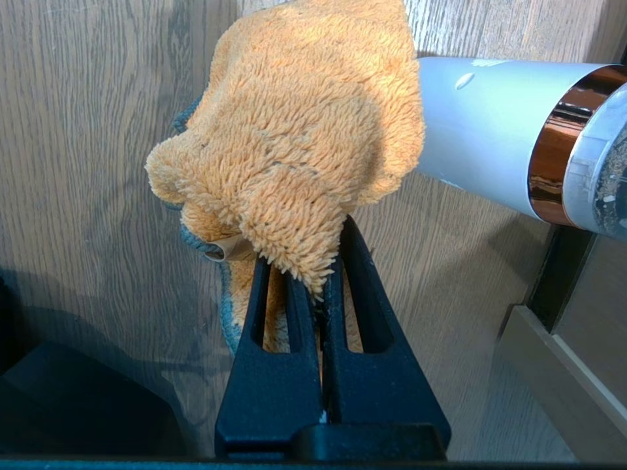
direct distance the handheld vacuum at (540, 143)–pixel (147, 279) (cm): 38
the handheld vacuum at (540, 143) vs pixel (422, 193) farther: pixel (422, 193)
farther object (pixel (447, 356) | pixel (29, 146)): pixel (447, 356)
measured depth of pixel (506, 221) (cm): 44
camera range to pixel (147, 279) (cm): 44
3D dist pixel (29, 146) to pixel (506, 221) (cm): 47
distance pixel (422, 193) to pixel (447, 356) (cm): 21
